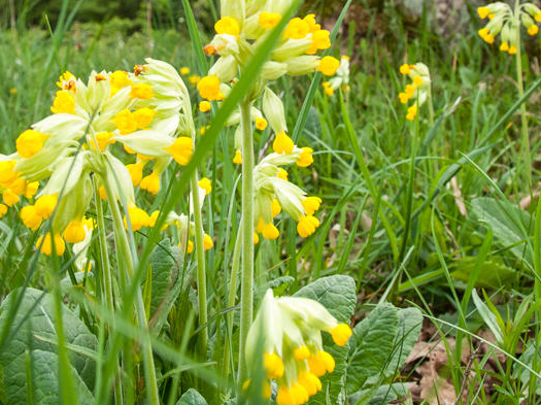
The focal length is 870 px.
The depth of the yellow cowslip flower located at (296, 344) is 26.6 centimeters.
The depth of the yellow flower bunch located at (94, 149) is 28.7 centimeters.
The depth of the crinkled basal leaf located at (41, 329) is 36.4 centimeters.
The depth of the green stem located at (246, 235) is 28.5 centimeters.
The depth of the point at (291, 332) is 26.5 centimeters.
